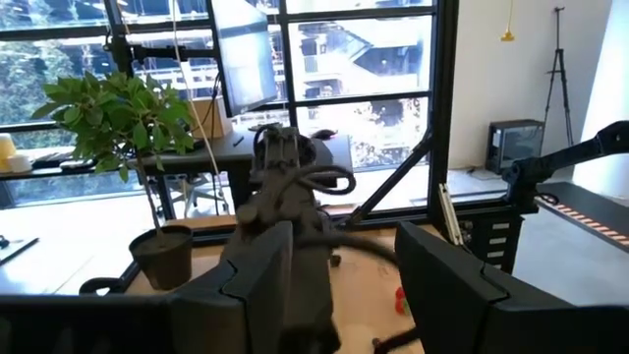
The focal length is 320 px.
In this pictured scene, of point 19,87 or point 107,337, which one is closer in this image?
point 107,337

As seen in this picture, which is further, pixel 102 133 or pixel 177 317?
pixel 102 133

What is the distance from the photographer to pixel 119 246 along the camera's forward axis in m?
2.493

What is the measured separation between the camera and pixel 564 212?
8.103 ft

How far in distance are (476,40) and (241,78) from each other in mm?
2821

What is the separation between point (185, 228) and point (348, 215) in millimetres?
399

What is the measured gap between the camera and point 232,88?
39.11 inches

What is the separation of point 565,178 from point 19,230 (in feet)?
17.009

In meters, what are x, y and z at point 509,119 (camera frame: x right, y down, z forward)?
(2.018, -0.637, 3.313)

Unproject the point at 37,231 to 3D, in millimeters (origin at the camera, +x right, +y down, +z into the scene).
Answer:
(-2523, 464, 2841)

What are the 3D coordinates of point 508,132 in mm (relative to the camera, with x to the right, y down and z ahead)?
(1933, -484, 3190)

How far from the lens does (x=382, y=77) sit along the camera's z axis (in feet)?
11.064

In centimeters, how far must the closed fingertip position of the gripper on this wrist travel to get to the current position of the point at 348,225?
72.0

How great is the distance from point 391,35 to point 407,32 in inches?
6.62

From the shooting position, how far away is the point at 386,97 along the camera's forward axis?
3414 mm

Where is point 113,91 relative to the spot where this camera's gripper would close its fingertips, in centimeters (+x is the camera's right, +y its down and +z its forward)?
(-33.9, -16.1, 40.0)

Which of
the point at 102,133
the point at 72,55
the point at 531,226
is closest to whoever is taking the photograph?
the point at 102,133

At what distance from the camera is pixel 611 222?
2279 mm

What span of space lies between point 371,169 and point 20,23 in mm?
3639

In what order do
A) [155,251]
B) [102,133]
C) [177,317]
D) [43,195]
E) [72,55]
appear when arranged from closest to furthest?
[177,317] → [102,133] → [155,251] → [72,55] → [43,195]

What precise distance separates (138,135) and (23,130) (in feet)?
11.971

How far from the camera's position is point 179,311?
0.035 m

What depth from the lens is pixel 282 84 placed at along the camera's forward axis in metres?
3.278

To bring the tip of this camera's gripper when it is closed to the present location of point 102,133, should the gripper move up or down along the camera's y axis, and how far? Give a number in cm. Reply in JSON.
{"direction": "up", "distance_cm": 9.6}

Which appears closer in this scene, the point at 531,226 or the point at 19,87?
the point at 531,226

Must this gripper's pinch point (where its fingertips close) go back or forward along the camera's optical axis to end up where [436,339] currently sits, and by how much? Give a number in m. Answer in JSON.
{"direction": "back", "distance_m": 0.032}

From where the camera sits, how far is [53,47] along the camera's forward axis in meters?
2.935
